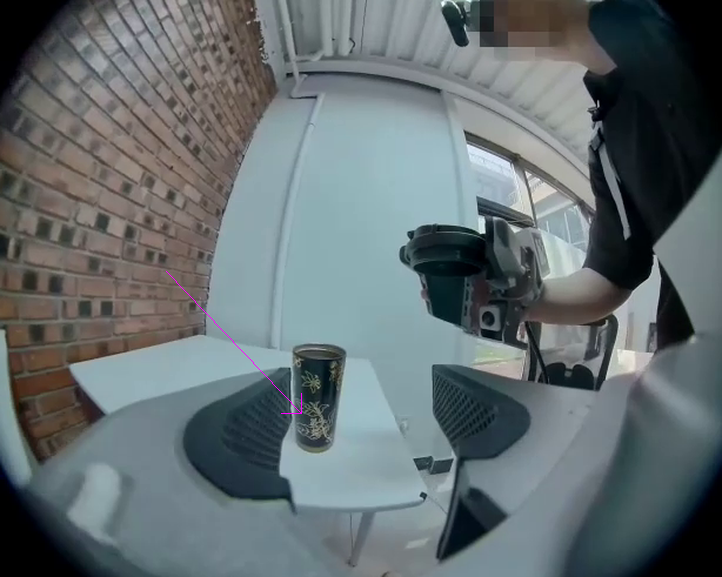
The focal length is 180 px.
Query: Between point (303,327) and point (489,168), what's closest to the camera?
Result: point (303,327)
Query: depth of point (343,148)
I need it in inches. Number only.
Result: 31.9
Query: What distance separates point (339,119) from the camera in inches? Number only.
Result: 32.2
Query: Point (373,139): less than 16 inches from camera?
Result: no
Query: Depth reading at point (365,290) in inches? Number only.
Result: 30.9
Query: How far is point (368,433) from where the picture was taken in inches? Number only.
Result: 11.6
